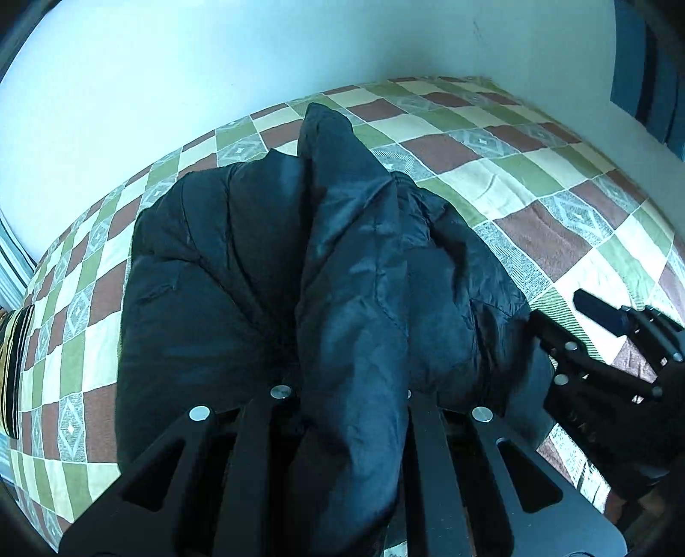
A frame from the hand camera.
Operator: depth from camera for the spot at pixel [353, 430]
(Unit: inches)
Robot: 2.2 in
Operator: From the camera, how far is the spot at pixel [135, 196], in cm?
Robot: 45.9 cm
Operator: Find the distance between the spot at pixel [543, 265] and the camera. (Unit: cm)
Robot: 22.8 cm
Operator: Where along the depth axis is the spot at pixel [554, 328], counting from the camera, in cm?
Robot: 11.8 cm
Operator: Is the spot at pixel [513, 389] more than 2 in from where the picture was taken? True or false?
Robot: True
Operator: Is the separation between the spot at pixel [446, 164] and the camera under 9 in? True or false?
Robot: False
